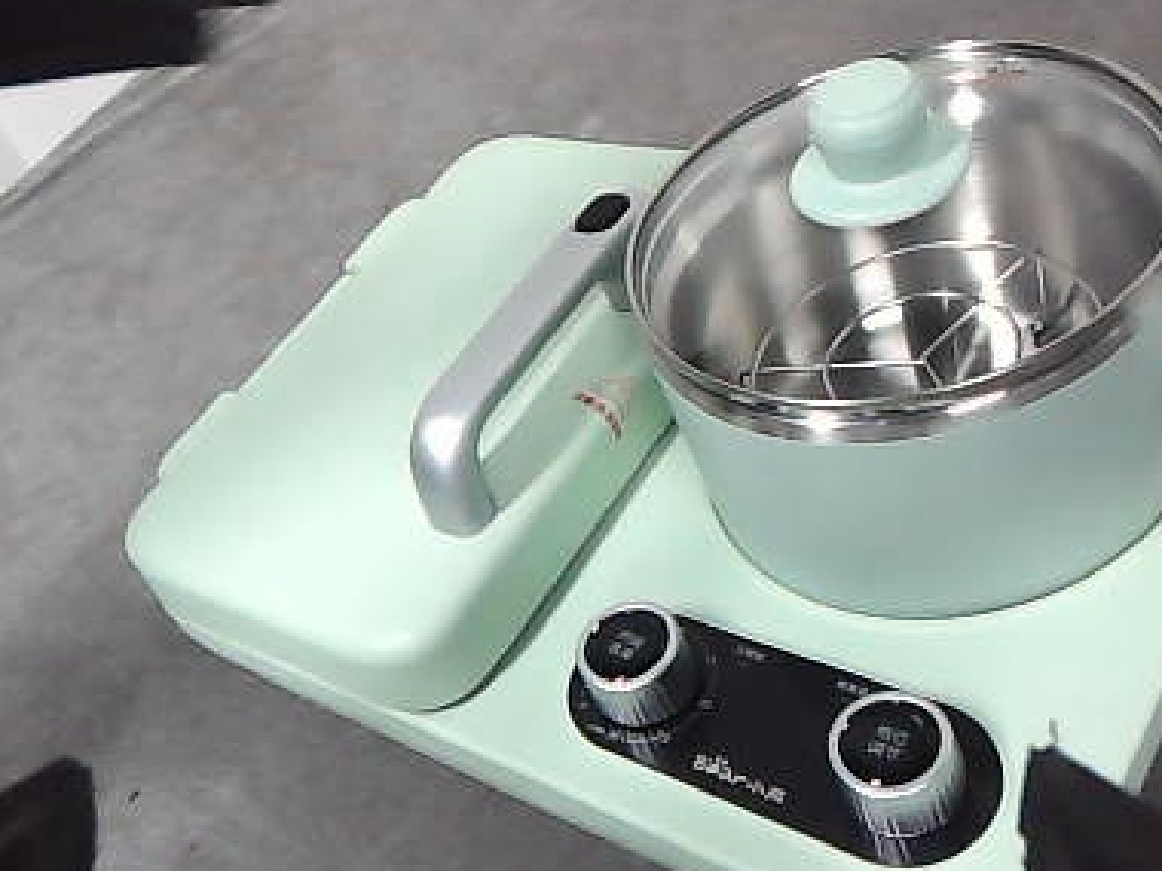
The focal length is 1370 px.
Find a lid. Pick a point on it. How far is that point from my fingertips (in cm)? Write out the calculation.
Where the fingertips would meet: pixel (567, 800), depth ≈ 12.3 cm
Lid: pixel (921, 236), depth ≈ 39.0 cm
Ahead = object depth − fingertip depth = 39.0 − 12.3 = 26.7 cm
Right of the fingertips ≈ 10.2 cm
Down from the fingertips ≈ -9.6 cm
Distance = √(ahead² + right² + down²) = √(26.7² + 10.2² + (-9.6)²) = 30.2 cm
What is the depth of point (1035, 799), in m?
0.120
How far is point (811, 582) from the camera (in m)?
0.416
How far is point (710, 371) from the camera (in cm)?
41.1
